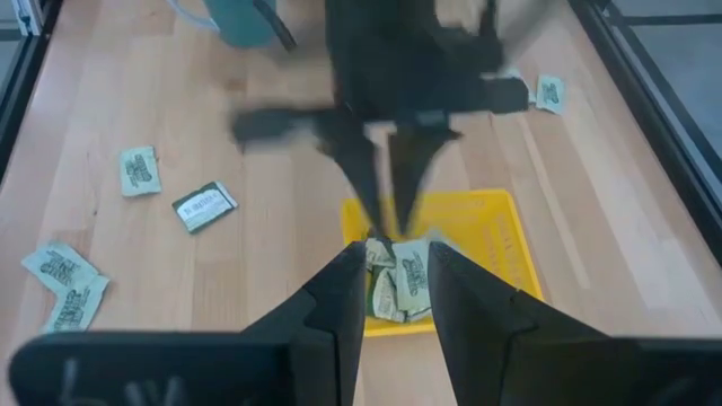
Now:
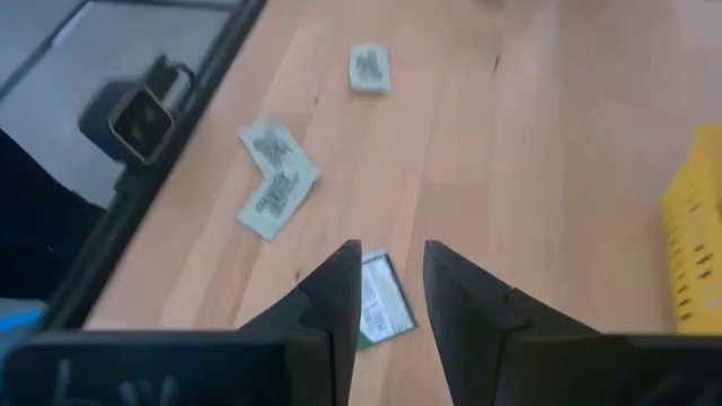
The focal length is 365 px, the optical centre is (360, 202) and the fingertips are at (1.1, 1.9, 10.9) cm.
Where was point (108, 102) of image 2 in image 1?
out of view
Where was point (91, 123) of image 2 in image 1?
out of view
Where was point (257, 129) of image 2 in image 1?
[41, 254]
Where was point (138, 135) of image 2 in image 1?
out of view
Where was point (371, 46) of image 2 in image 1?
[138, 149]
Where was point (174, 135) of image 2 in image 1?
out of view
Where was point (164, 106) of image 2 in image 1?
out of view
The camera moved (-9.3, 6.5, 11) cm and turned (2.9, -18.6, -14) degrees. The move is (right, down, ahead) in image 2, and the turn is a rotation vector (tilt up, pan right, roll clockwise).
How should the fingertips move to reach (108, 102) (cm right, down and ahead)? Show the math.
In image 1: out of view, so can't triangulate
Depth ≈ 23.9 cm
Right of the camera ≈ -16.7 cm
Down from the camera ≈ -6.6 cm
Offset = (right, down, depth) - fingertips = (-16.7, -6.6, 23.9) - (1.1, 1.9, 10.9) = (-17.8, -8.5, 13.0) cm
Would closing now pinch that exact spot? no
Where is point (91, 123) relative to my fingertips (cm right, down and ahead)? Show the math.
In image 1: out of view, so can't triangulate
Depth ≈ 23.2 cm
Right of the camera ≈ -17.3 cm
Down from the camera ≈ -5.1 cm
Offset = (right, down, depth) - fingertips = (-17.3, -5.1, 23.2) - (1.1, 1.9, 10.9) = (-18.4, -7.0, 12.3) cm
Would closing now pinch that exact spot? no
